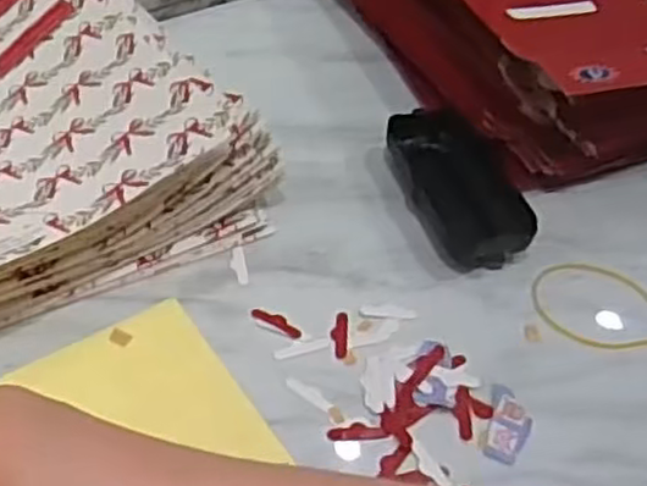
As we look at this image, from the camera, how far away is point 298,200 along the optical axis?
0.509 metres

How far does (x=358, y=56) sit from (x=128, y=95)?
0.692 feet

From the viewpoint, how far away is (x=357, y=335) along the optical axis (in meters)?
0.450

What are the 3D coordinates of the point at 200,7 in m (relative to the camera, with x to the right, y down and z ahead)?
(-0.093, -0.177, 0.634)

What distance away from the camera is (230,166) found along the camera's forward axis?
0.462 metres

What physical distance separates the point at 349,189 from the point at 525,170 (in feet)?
0.343

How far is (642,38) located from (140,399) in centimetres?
34.7

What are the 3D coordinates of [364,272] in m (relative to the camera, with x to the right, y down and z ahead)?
(0.021, 0.016, 0.482)

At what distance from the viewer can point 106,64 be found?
465 millimetres

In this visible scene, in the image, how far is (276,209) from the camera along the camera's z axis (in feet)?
1.653

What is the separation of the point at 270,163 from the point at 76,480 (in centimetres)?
28.9

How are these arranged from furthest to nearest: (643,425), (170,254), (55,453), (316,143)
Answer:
(316,143)
(170,254)
(643,425)
(55,453)

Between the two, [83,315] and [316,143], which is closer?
[83,315]

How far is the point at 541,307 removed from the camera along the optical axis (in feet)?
1.557

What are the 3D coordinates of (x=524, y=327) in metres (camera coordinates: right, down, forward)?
(0.101, 0.043, 0.463)

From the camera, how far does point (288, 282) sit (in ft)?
1.544

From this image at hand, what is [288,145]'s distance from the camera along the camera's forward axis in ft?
1.774

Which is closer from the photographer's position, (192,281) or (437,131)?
(192,281)

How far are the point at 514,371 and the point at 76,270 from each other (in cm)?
22.8

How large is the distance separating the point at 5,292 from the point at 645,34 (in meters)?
0.386

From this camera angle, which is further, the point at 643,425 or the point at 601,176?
the point at 601,176

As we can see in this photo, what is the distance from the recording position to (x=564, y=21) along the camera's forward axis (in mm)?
518

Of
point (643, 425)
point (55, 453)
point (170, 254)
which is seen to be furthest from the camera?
point (170, 254)
